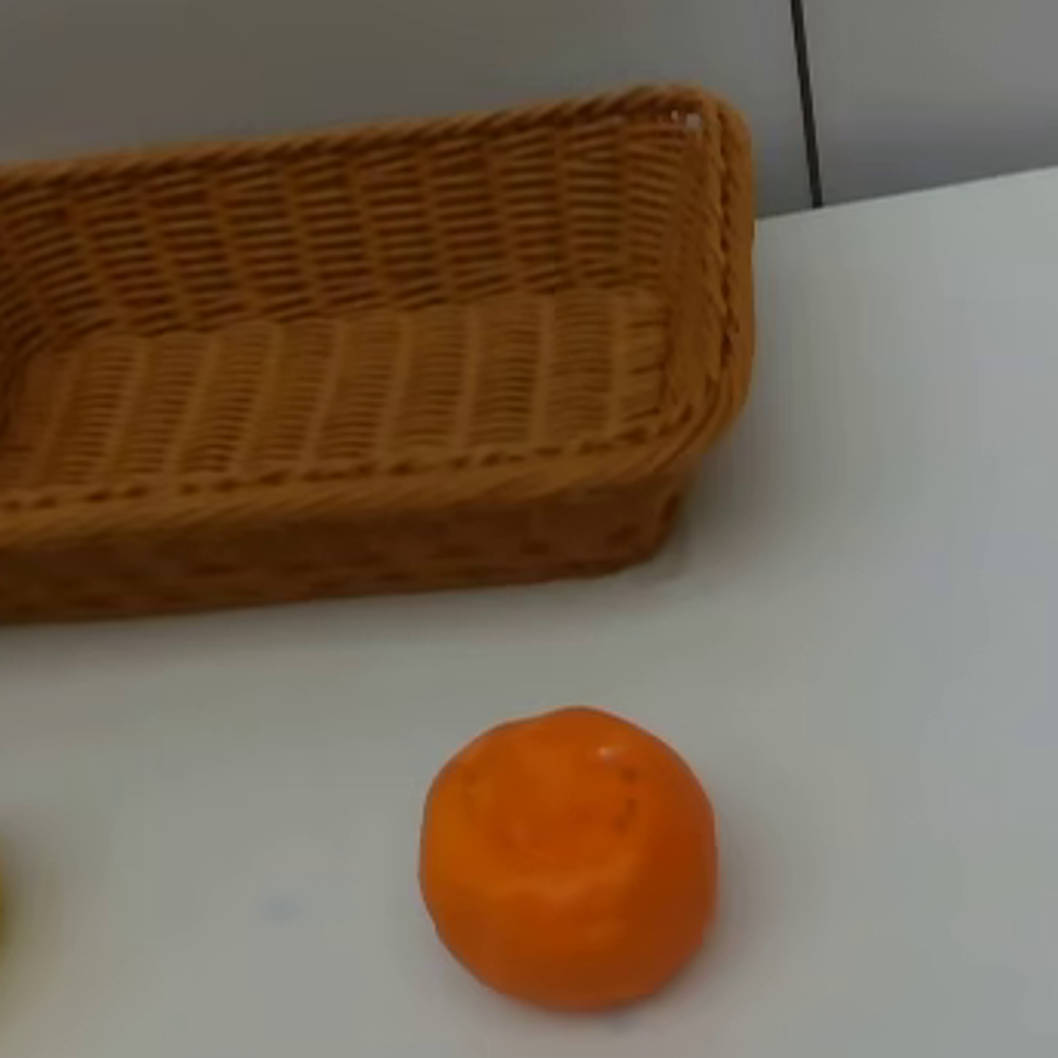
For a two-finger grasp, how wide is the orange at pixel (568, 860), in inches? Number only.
2.7
